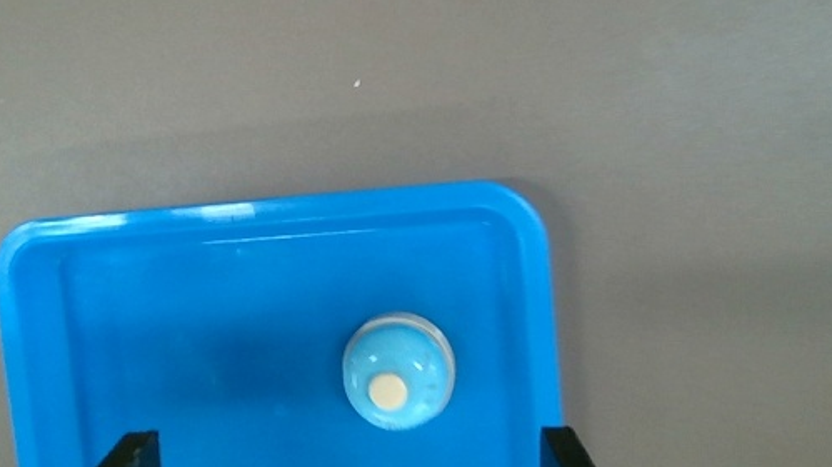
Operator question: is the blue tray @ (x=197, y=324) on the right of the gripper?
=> no
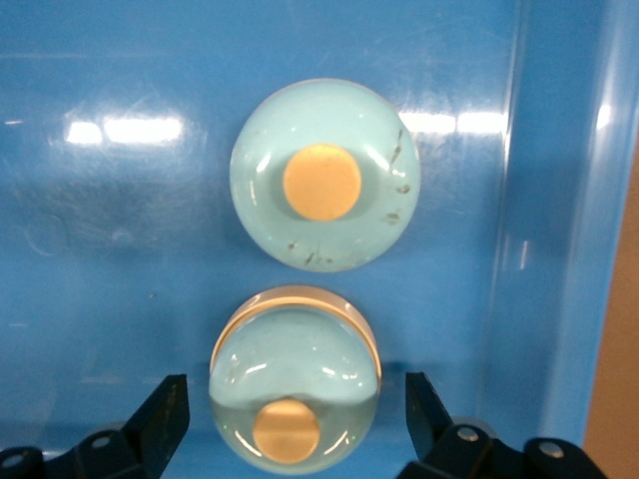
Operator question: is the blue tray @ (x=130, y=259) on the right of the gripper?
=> no
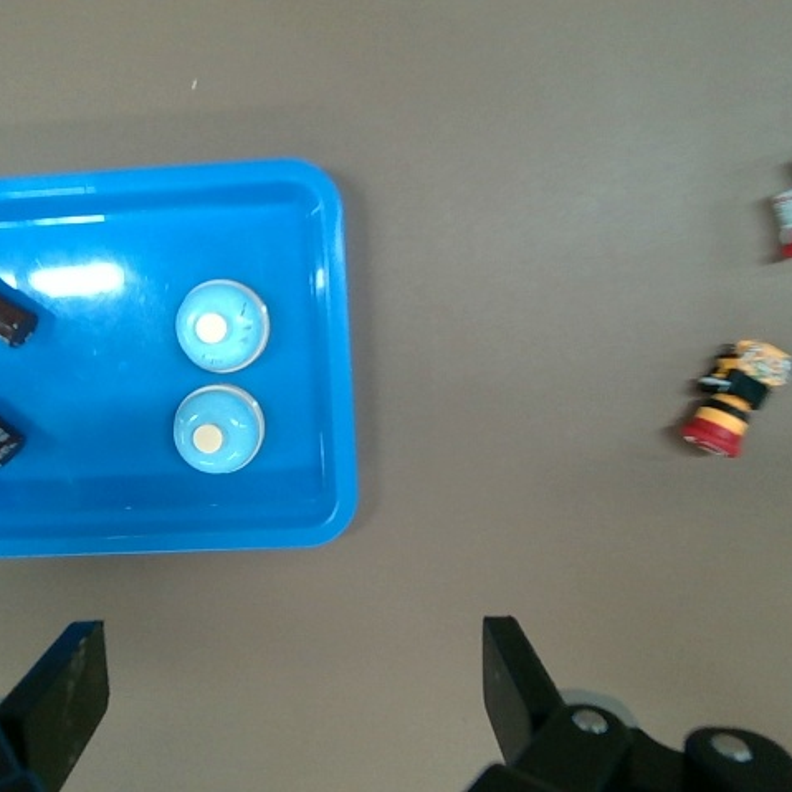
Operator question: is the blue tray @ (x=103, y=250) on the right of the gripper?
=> no
